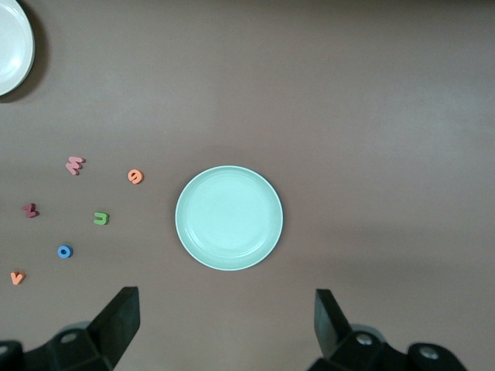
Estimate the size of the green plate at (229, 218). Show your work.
Physical size ~ 20.0 cm
Edges: (175, 218), (283, 218)
Size in pixels = 283 - 175 = 108 px
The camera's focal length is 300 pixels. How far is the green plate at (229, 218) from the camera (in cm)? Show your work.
Distance from the camera = focal length * physical size / size in pixels = 300 * 20.0 / 108 = 55.6 cm
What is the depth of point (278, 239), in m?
0.577
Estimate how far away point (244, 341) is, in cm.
60.5
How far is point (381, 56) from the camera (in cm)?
53.4
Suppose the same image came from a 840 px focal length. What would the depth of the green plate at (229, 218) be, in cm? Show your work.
Distance from the camera = focal length * physical size / size in pixels = 840 * 20.0 / 108 = 155.6 cm
